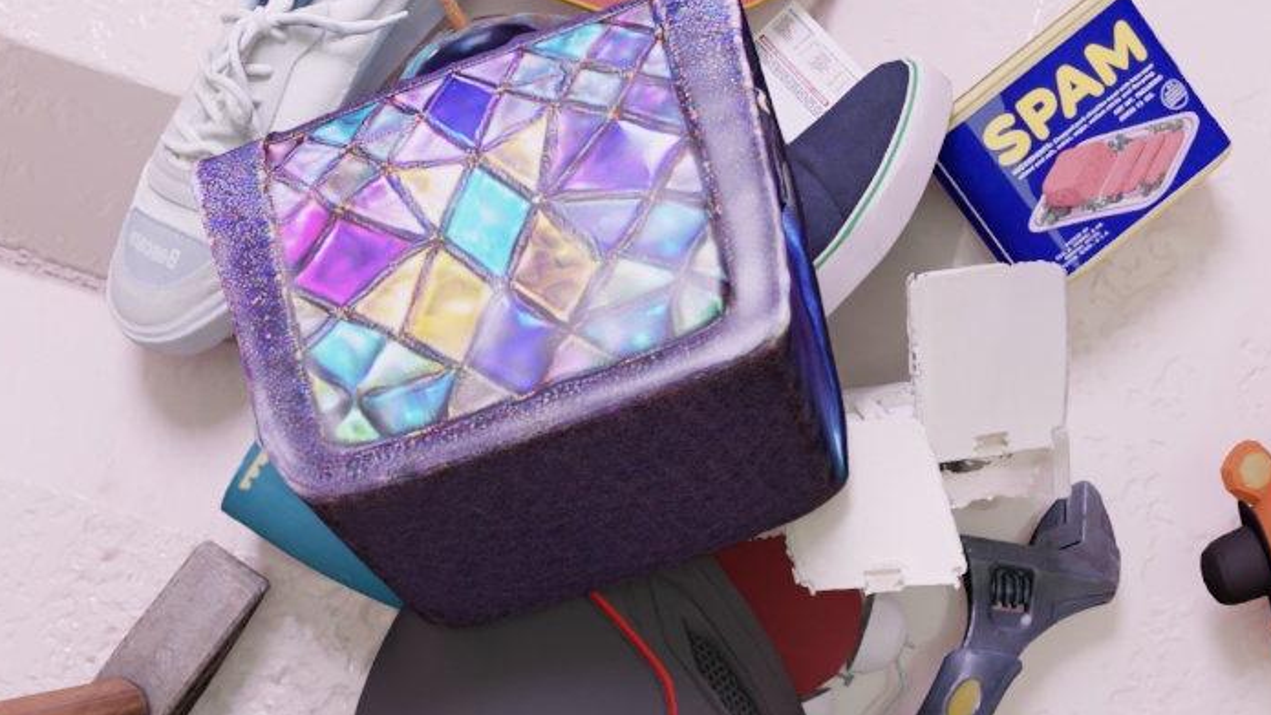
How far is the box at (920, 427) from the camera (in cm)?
66.6
